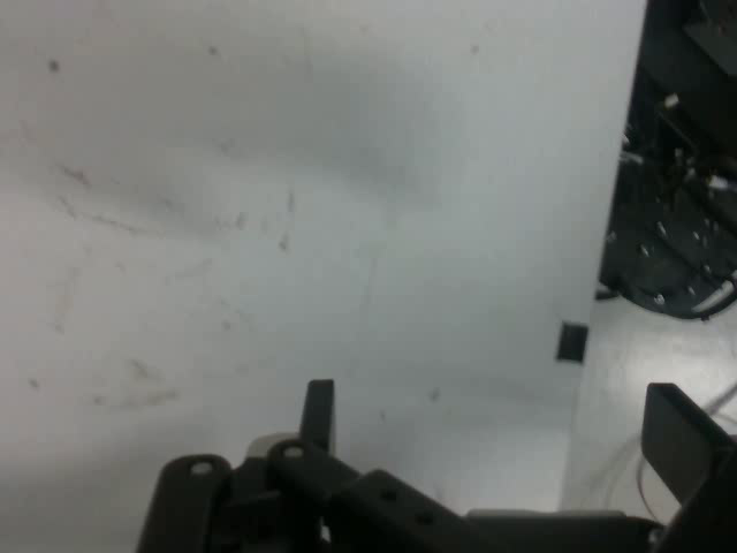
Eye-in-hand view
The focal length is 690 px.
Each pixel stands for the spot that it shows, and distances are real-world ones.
Distance from point [377, 97] to point [500, 385]?
Answer: 155 mm.
What depth does the camera see point [526, 469] at?
Answer: 367 mm.
Give me the range from the camera to point [393, 313].
Answer: 332 mm.
Compared with point [500, 385], is point [244, 143] closer to the camera?
Answer: Yes.
Is point [355, 54] nearer than 160 mm to the camera or not?
Answer: No.
How far is point [377, 97] from me, looking through this camera?
Answer: 310 mm.
What depth would a depth sensor at the camera report for point [198, 209]?
Answer: 301 mm.
Measure point [244, 143] to point [526, 469], straight line.
Answer: 220 mm.
